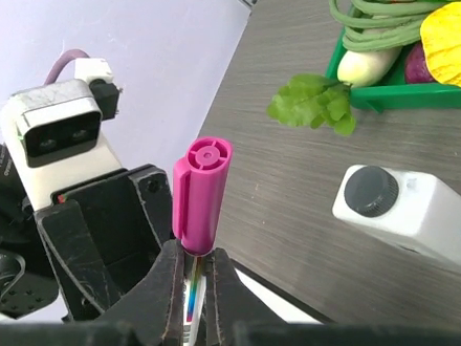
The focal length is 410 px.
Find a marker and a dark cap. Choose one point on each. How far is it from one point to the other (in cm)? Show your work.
Marker: pixel (199, 172), depth ≈ 10.3 cm
Dark cap: pixel (372, 188), depth ≈ 28.2 cm
Offset in the image plane ≈ 11.7 cm
Depth offset = 28.2 - 10.3 = 17.9 cm
Total distance = sqrt(offset in the image plane^2 + depth offset^2) = sqrt(11.7^2 + 17.9^2) = 21.4 cm
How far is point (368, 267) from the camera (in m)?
0.460
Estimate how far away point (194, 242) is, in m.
0.129
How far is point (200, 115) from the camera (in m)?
0.912
